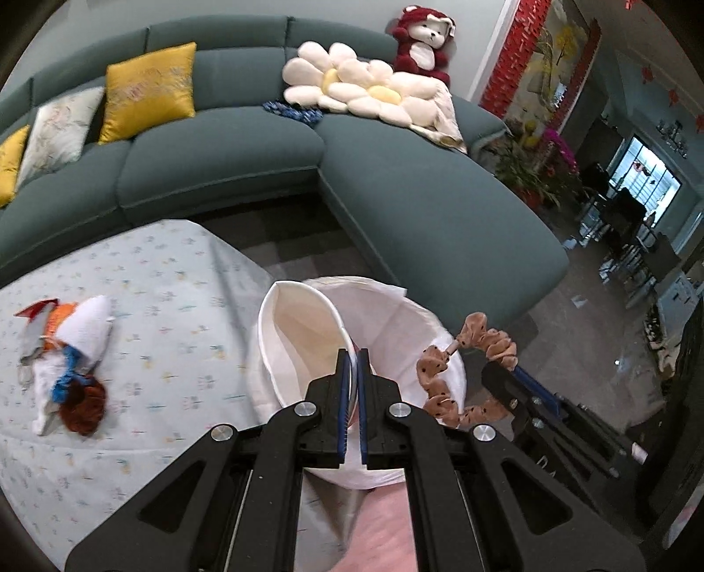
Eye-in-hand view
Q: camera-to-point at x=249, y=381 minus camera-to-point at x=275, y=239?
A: -0.796 meters.
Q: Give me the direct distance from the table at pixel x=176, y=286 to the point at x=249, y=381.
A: 0.187 meters.
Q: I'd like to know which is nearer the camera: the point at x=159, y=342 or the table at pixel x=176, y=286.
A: The point at x=159, y=342.
